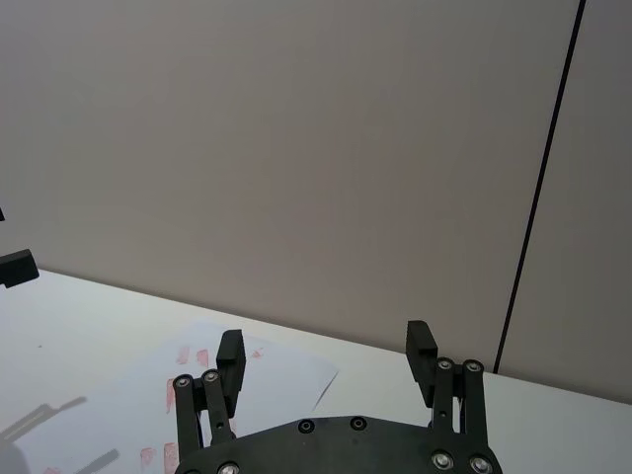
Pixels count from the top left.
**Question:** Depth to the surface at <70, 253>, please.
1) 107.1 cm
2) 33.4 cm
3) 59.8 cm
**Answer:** 3

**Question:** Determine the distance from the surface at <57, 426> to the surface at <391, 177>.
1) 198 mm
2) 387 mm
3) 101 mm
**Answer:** 2

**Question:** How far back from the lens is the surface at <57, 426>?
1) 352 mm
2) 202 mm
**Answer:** 1

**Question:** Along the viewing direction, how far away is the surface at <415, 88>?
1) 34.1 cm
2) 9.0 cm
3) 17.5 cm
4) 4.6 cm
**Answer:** 1

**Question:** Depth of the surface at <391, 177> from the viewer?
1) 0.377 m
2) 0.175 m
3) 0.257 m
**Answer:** 1

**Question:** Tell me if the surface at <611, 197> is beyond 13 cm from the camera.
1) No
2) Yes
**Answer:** 2

